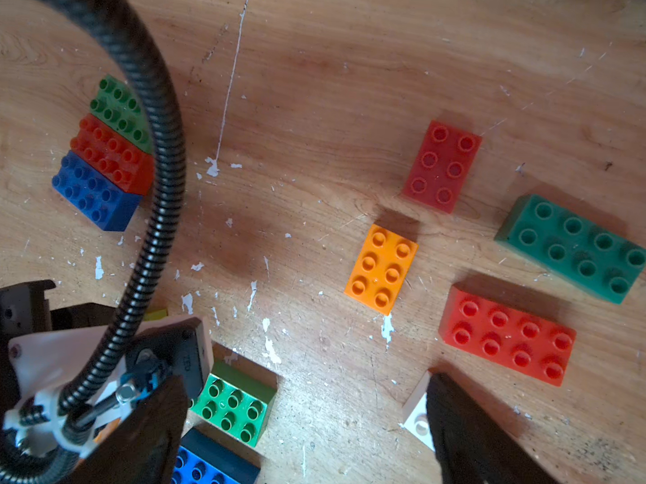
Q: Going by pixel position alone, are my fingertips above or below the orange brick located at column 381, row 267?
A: below
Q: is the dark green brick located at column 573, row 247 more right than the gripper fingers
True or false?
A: true
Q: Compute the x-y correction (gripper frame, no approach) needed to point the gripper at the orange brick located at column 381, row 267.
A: 4.6 centimetres to the right / 2.6 centimetres down
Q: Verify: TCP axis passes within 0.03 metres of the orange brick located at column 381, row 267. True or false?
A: false
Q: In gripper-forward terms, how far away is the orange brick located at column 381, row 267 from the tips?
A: 10.1 centimetres
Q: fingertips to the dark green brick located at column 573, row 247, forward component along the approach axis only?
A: 8.5 centimetres
